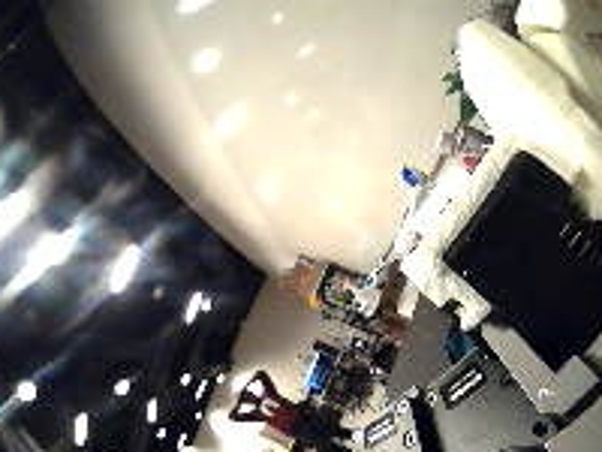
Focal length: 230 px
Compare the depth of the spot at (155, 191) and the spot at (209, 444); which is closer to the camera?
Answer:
The spot at (155, 191).
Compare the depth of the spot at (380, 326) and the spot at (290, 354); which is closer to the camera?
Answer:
The spot at (380, 326).
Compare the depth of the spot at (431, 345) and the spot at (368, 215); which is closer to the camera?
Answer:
The spot at (431, 345).
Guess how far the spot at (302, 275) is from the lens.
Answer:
About 2.41 metres.
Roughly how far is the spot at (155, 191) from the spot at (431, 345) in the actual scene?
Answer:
About 3.47 metres.
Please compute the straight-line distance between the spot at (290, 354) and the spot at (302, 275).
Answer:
About 3.05 metres.
